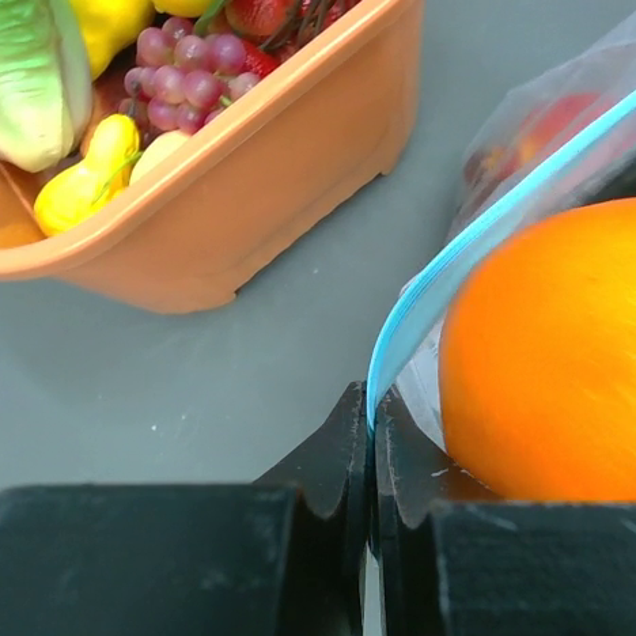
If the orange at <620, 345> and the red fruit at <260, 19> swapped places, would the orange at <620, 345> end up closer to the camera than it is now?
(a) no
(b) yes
a
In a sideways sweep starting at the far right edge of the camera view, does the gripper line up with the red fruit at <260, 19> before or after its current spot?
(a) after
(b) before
a
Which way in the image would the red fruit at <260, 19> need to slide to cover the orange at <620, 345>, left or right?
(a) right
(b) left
a
